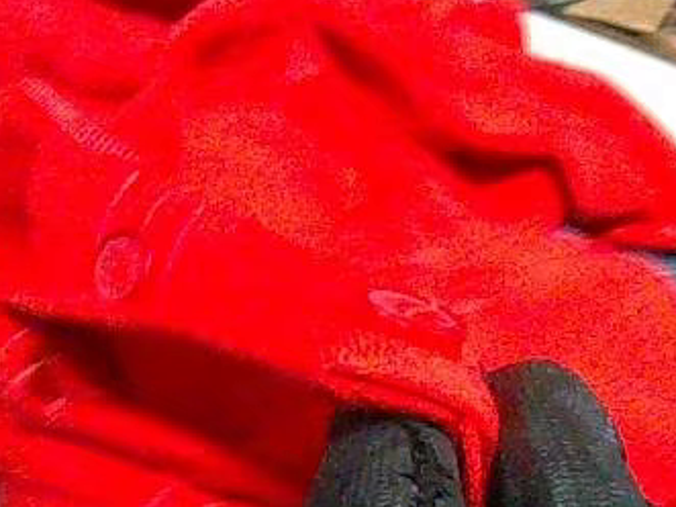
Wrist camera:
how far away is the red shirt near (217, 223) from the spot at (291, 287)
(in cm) About 2.3 centimeters
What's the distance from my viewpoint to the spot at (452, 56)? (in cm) About 26.9 centimeters
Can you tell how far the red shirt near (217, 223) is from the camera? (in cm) About 11.7 centimeters
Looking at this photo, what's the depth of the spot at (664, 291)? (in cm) About 16.1 centimeters
